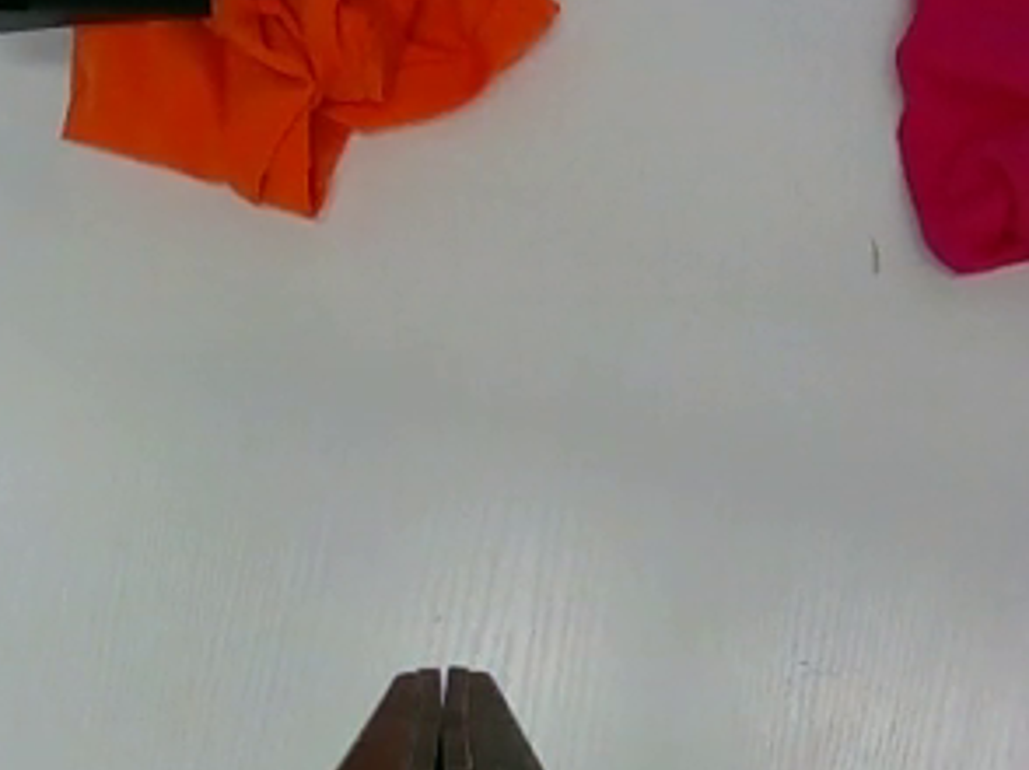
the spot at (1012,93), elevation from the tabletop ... 0.7 inches.
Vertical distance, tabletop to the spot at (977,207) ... 0.8 inches.
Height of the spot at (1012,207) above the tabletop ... 0.9 inches.
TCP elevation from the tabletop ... 13.5 inches.
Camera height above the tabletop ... 19.3 inches.
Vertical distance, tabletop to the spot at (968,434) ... 0.0 inches.
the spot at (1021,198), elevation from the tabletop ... 1.1 inches.
